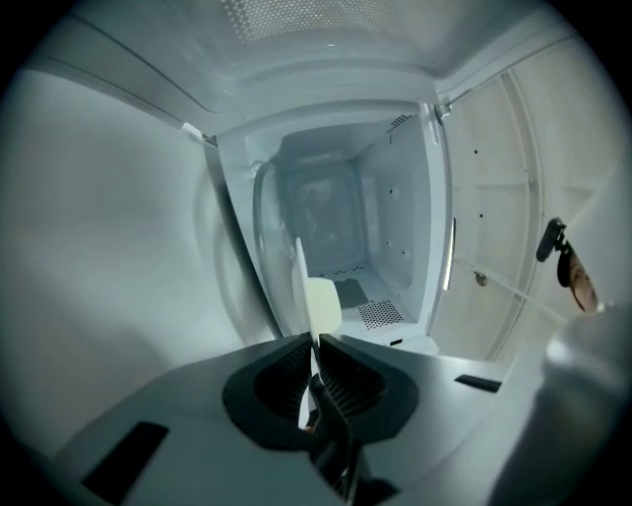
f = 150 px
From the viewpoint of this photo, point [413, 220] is 19.1 cm away.
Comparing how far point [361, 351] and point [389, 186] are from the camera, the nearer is point [361, 351].
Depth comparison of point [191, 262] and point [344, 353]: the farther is point [191, 262].
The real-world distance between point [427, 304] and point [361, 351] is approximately 18.0 cm.
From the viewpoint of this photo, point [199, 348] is 8.2 cm away.
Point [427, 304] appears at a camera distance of 18.6 cm.
